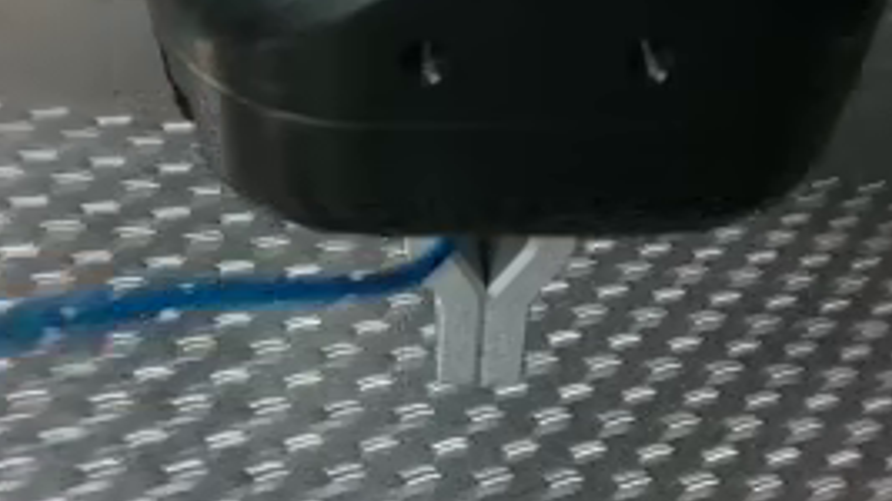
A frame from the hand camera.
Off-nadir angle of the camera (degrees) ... 45°
